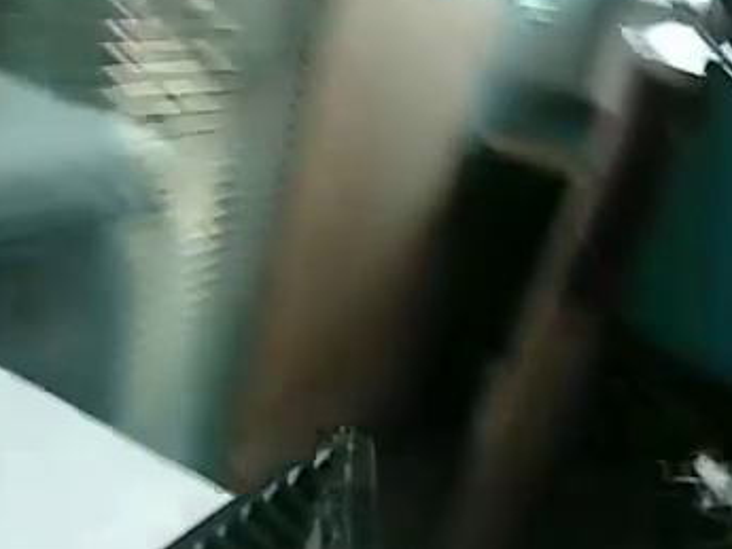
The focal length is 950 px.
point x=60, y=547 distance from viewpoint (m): 0.487
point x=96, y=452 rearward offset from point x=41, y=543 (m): 0.086
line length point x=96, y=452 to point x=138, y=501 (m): 0.053
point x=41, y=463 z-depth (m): 0.552
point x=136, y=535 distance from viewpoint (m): 0.509
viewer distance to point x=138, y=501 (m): 0.536
